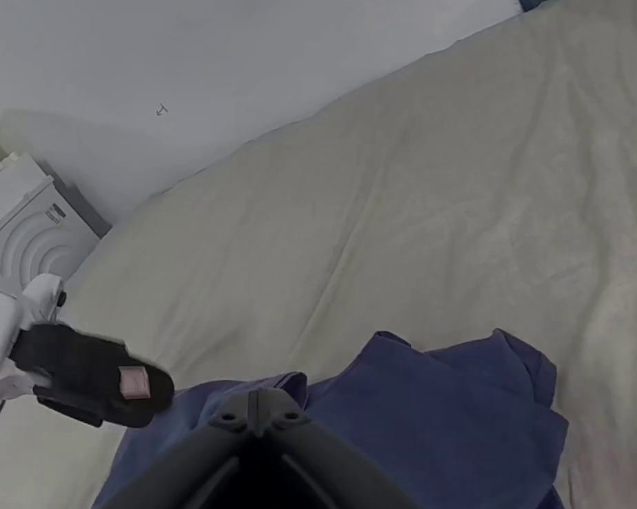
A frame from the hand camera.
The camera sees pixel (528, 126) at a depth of 46 centimeters.
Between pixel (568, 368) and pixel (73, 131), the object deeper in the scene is pixel (73, 131).
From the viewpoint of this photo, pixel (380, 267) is 43 centimeters away.
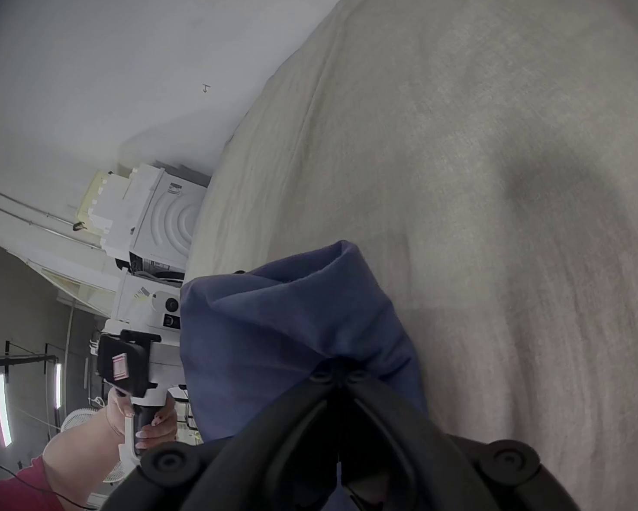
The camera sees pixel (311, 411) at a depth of 7 centimeters.
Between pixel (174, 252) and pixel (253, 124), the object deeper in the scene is pixel (174, 252).
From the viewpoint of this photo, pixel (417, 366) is 9 centimeters away.
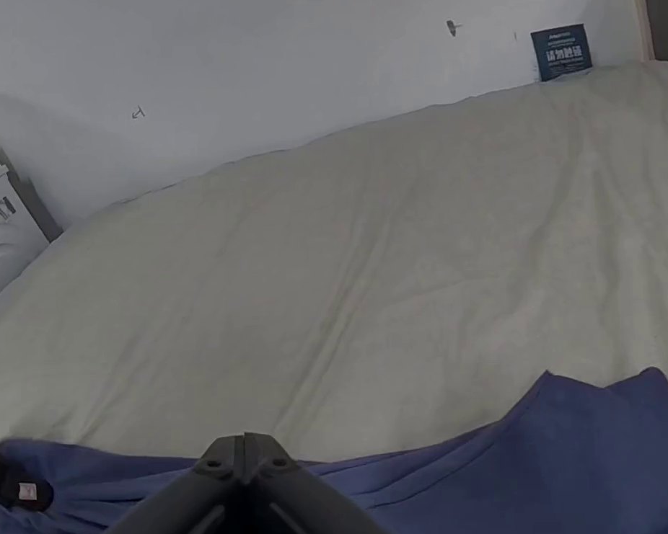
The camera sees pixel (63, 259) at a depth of 97 centimeters.
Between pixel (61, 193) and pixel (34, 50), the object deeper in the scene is pixel (61, 193).
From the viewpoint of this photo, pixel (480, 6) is 93 centimeters away.
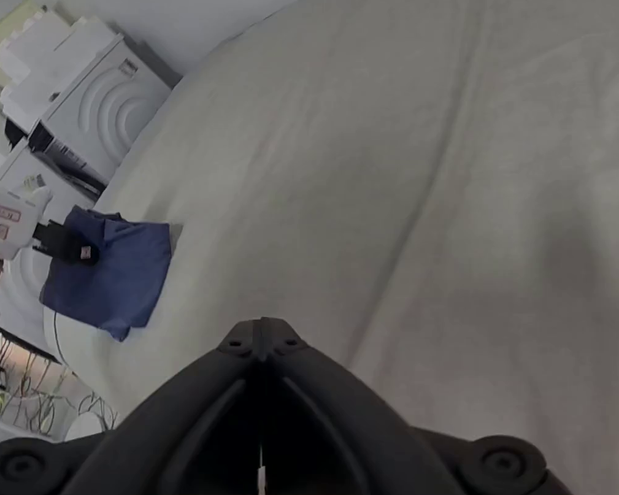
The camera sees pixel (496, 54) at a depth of 31 centimeters.
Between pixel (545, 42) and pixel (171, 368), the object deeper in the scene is pixel (171, 368).
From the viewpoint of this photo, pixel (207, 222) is 49 centimeters away.
